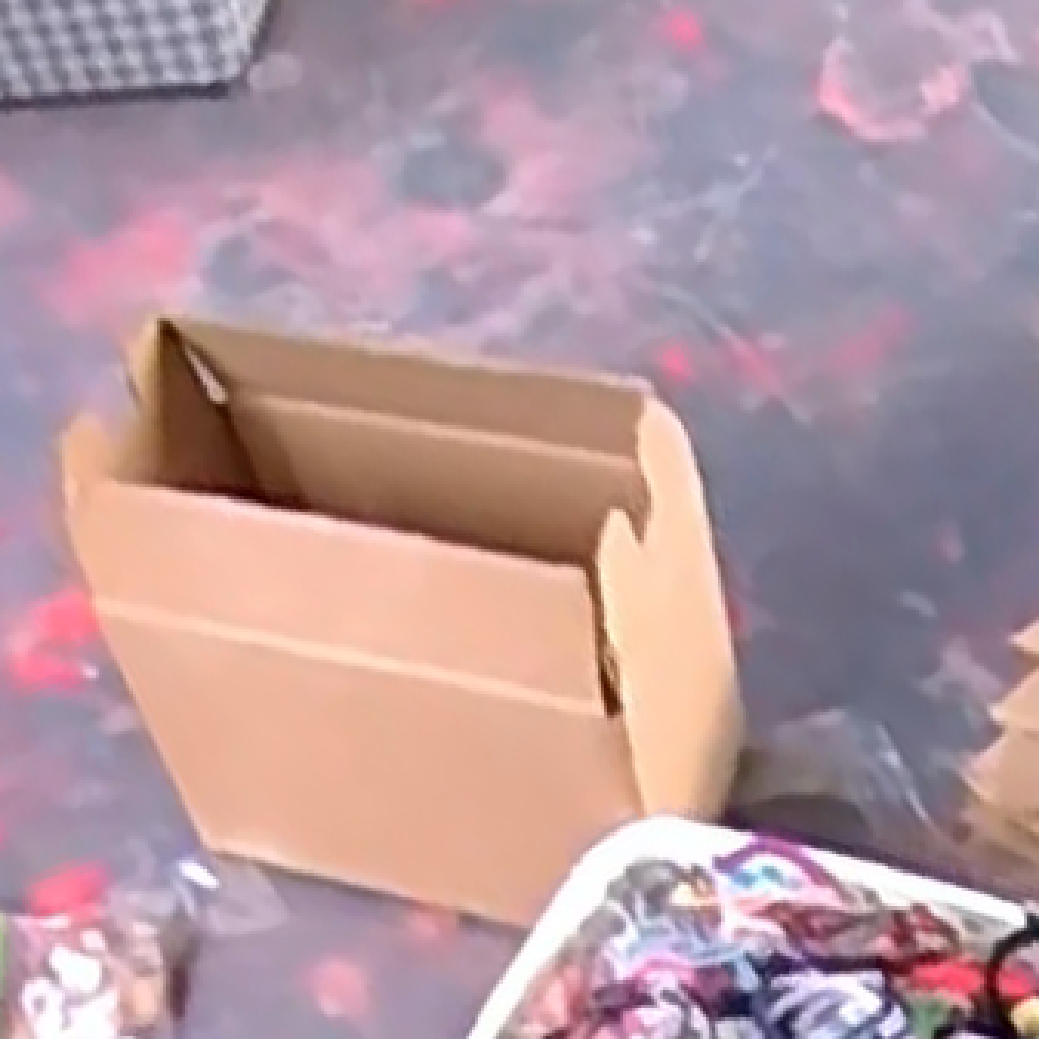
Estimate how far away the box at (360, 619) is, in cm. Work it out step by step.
Endpoints: (94, 619), (728, 619)
True span ≈ 26.0 cm
Apparent span = 728 - 94 = 634 px
Focal length ≈ 2360 px
Depth = focal length × true span / apparent span = 2360 × 26.0 / 634 = 96.8 cm
